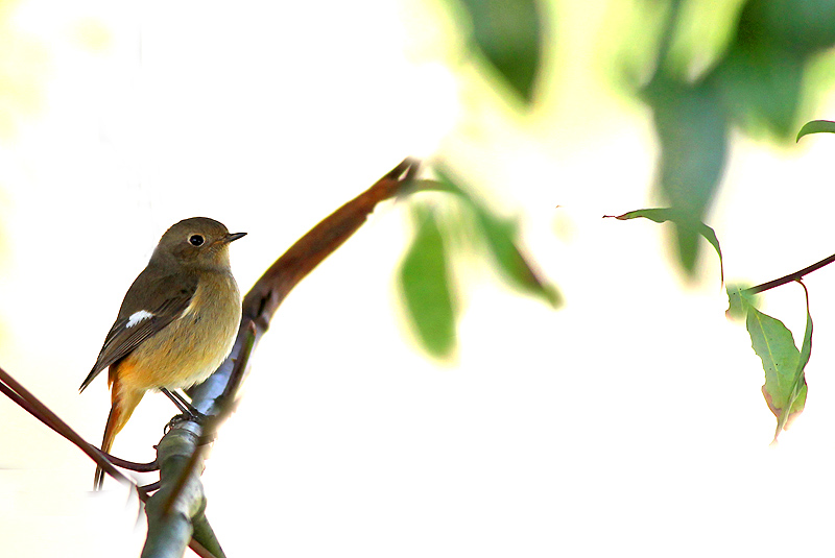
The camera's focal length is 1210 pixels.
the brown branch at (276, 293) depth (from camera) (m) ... 0.466
